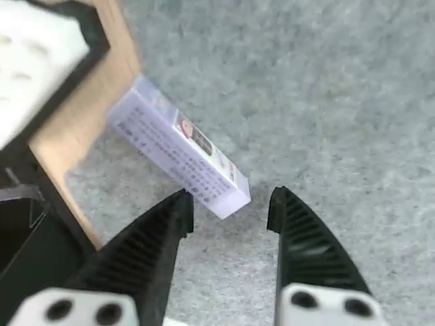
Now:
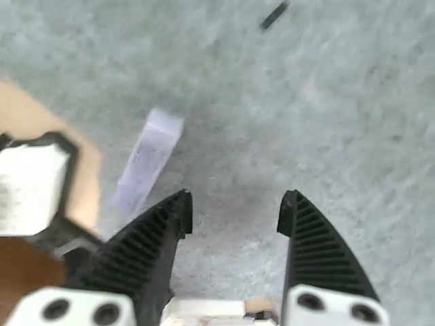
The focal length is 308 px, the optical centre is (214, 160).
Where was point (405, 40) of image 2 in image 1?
out of view
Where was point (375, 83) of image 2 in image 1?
out of view
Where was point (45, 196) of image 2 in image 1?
[18, 91]
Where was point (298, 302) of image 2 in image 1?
on the gripper
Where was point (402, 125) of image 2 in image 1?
out of view
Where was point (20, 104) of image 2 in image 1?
out of view
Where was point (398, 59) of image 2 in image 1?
out of view
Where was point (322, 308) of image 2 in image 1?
on the gripper
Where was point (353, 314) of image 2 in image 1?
on the gripper
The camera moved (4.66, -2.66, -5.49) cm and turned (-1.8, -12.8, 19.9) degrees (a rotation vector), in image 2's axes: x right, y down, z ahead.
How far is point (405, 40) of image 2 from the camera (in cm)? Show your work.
Same point in image 1: out of view, so can't triangulate
Estimated depth ≈ 11.7 cm
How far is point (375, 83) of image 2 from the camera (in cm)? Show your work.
Same point in image 1: out of view, so can't triangulate
Estimated depth ≈ 12.8 cm
